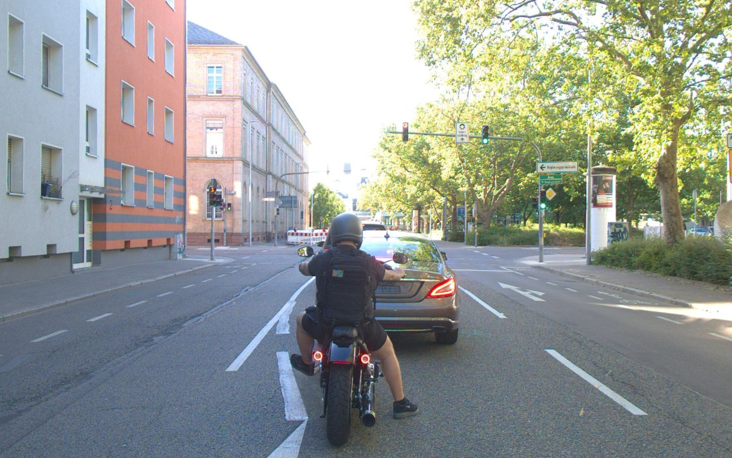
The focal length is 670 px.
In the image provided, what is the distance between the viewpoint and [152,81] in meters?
26.5

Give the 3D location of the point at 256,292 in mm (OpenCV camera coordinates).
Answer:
(-2596, 1429, 16014)

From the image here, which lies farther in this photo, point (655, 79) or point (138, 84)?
point (138, 84)

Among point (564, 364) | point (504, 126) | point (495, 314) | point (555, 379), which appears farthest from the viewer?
point (504, 126)

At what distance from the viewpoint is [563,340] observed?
929 centimetres

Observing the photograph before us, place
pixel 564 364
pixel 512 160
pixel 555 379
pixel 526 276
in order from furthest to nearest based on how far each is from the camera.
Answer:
1. pixel 512 160
2. pixel 526 276
3. pixel 564 364
4. pixel 555 379

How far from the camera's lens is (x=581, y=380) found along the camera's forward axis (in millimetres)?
6831

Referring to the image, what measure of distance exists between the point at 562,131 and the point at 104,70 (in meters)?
37.6

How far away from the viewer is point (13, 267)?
652 inches

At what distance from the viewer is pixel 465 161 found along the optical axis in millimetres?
59008

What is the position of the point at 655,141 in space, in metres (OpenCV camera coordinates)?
(9.39, -2.70, 21.71)

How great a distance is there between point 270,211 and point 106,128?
38761 mm

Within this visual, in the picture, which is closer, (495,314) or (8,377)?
(8,377)

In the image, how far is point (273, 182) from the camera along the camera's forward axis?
6285cm

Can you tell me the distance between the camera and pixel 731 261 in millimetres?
16229

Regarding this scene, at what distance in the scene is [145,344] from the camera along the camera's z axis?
9240 mm

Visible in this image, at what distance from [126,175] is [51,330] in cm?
1504

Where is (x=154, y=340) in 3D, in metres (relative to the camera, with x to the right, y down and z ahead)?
(-2.97, 1.48, 9.51)

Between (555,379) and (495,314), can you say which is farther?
(495,314)

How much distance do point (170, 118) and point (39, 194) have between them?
12.7 m

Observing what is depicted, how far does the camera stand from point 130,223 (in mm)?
24233

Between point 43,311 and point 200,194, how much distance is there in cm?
3615

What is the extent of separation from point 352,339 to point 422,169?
218ft
